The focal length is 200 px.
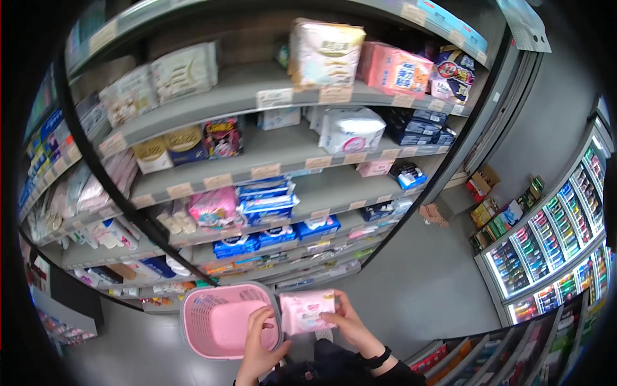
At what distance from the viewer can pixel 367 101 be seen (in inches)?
16.39

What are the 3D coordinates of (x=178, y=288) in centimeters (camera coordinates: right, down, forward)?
(-70.0, 43.2, 72.9)

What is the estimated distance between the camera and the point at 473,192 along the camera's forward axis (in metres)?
1.899

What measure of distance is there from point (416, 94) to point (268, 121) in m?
0.339

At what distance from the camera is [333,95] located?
0.284 metres

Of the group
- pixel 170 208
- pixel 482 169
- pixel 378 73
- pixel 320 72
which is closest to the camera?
pixel 320 72

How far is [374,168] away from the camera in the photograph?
634 mm

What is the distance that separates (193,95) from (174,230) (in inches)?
14.48

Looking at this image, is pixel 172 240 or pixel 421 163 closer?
pixel 172 240

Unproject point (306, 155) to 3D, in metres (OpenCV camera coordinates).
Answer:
(-0.028, -0.099, 0.410)

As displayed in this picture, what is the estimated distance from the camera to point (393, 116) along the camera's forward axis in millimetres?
469

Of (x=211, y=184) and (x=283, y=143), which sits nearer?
(x=211, y=184)

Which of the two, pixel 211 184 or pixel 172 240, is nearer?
pixel 211 184

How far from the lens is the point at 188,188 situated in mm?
324

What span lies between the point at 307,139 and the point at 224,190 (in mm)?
237

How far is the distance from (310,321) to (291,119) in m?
0.450

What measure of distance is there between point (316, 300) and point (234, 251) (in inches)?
14.18

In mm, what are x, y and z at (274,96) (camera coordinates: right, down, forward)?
(-65, -154, 255)

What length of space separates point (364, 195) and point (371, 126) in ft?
0.935

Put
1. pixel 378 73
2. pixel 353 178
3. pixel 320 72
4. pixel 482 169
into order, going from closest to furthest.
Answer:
pixel 320 72, pixel 378 73, pixel 353 178, pixel 482 169

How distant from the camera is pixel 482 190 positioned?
5.613 ft

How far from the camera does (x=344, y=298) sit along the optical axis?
0.407m

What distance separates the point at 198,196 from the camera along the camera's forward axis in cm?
43.4
